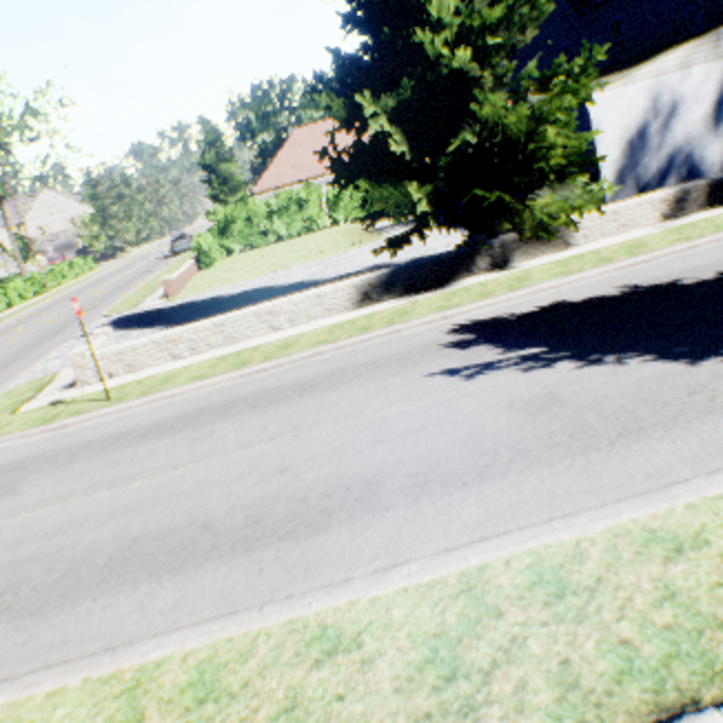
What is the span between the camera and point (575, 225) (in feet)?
52.2

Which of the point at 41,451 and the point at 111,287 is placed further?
the point at 111,287

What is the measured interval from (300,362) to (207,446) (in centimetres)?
392

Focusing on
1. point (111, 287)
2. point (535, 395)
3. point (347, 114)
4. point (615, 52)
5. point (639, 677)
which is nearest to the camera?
point (639, 677)

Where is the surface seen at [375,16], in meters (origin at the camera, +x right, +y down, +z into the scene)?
(0.29, -7.77, 15.85)

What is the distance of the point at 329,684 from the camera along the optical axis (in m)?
4.92

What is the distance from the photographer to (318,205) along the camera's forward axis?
150 feet

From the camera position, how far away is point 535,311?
13262 mm

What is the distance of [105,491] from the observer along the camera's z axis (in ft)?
32.7

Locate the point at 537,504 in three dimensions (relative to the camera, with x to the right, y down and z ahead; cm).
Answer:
(163, 133, 673)

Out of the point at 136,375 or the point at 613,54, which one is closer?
the point at 136,375

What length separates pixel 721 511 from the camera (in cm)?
571

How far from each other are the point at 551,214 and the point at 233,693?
13725 millimetres

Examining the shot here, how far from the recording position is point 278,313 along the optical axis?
17.1m

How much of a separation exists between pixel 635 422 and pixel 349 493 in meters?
3.21

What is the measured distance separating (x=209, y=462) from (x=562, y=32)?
2925 cm

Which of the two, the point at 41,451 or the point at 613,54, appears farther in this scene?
the point at 613,54

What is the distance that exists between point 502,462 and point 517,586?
93.9 inches

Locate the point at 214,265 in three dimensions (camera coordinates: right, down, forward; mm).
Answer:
(-8573, -5571, 40468)

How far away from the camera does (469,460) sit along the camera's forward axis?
7.97 meters

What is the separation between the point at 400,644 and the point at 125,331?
71.2 ft

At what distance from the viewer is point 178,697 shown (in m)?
5.18

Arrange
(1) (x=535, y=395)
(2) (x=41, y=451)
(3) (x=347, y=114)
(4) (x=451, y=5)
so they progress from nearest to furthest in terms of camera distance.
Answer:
(1) (x=535, y=395), (2) (x=41, y=451), (4) (x=451, y=5), (3) (x=347, y=114)
